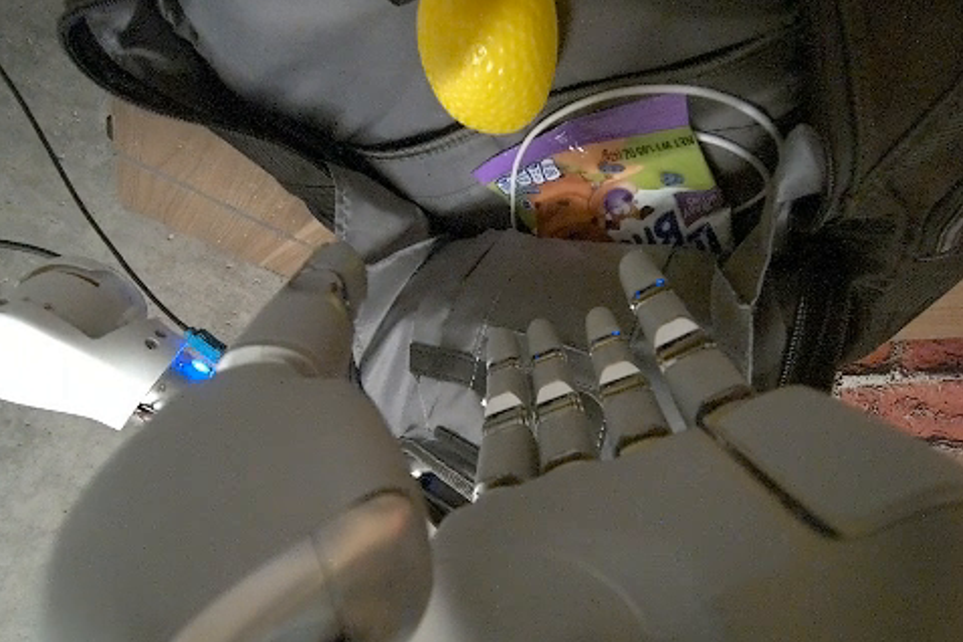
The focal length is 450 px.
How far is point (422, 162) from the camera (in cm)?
31.5
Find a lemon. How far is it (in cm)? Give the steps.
Location: (485, 21)
Edges: (420, 56), (556, 56)
Size in pixels = 556 - 420 = 136 px
Real size ~ 5.8 cm
Depth = focal length * real size / size in pixels = 450 * 5.8 / 136 = 19.2 cm
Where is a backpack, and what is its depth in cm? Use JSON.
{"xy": [889, 67], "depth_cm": 13.9}
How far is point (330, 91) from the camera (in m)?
0.256
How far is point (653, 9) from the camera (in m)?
0.188
